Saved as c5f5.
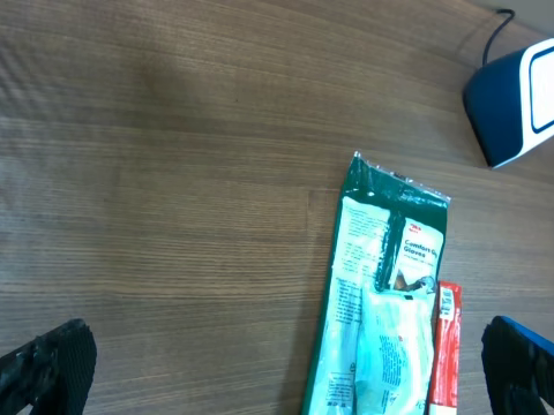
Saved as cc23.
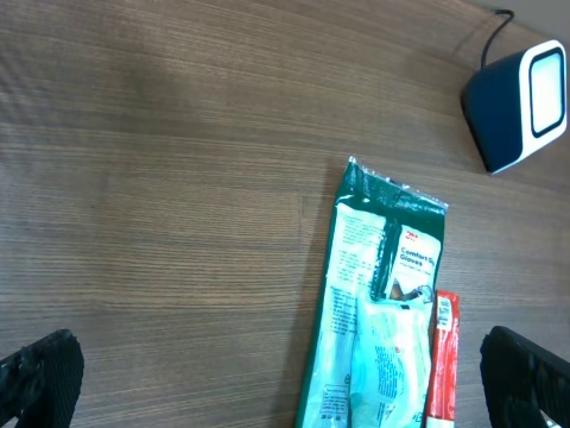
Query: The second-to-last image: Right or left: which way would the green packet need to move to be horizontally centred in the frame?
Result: Left
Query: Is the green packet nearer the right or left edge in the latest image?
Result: Right
